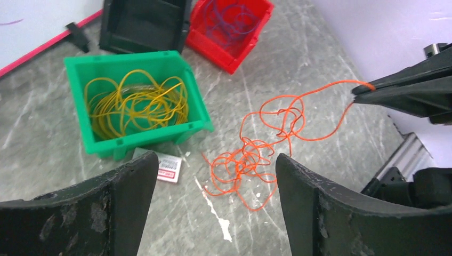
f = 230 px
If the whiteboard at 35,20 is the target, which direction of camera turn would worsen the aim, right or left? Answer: right
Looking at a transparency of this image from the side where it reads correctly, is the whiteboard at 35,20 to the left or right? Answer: left
